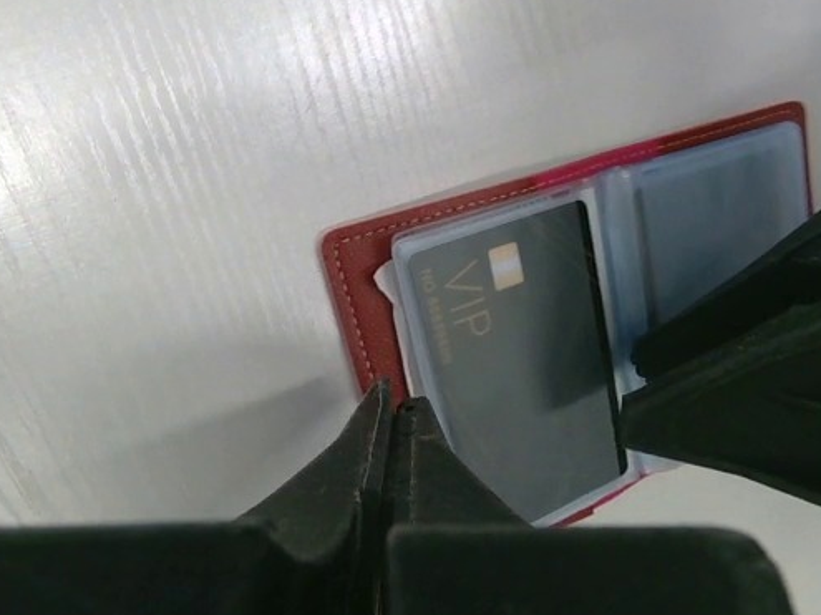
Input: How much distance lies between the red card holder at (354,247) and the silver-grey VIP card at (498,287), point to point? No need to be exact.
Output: 4 cm.
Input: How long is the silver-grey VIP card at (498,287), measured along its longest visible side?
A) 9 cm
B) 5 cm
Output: A
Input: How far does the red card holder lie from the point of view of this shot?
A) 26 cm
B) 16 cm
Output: B
